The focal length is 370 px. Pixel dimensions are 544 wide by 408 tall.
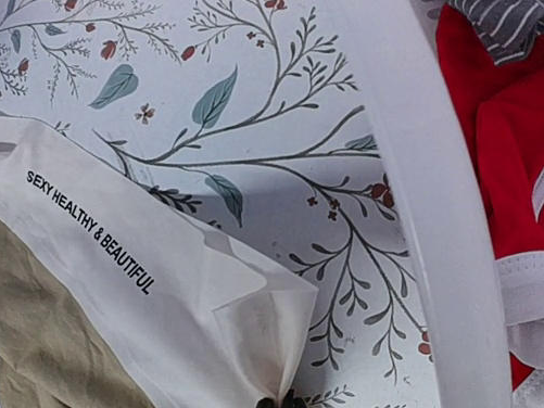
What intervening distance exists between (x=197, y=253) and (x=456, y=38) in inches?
5.93

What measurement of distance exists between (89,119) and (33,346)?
0.438ft

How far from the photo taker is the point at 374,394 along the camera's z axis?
15.9cm

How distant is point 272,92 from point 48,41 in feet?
0.52

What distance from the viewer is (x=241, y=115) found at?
168mm

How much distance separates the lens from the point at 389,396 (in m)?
0.16

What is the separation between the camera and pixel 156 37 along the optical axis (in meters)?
0.18

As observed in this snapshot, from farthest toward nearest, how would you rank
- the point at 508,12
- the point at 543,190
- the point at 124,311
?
1. the point at 124,311
2. the point at 543,190
3. the point at 508,12

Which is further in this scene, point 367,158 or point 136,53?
point 136,53

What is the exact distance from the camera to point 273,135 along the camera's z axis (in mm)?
165

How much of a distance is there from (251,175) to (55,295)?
0.418 feet

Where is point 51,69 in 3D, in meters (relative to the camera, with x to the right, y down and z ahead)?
(-0.138, -0.085, 0.194)

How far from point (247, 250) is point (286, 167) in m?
0.04

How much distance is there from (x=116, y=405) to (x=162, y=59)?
0.18 meters

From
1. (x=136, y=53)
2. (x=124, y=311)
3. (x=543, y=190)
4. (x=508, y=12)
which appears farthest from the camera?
(x=136, y=53)

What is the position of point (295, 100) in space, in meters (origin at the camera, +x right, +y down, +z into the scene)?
(0.011, -0.047, 0.162)

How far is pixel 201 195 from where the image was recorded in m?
0.17

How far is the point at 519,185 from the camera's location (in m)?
0.13

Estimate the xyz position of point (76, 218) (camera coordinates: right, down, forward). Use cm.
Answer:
(-10.6, 0.7, 18.3)

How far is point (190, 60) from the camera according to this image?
0.566ft

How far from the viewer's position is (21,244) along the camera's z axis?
189mm

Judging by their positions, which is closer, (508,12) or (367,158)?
(508,12)

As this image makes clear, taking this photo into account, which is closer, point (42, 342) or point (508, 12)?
point (508, 12)
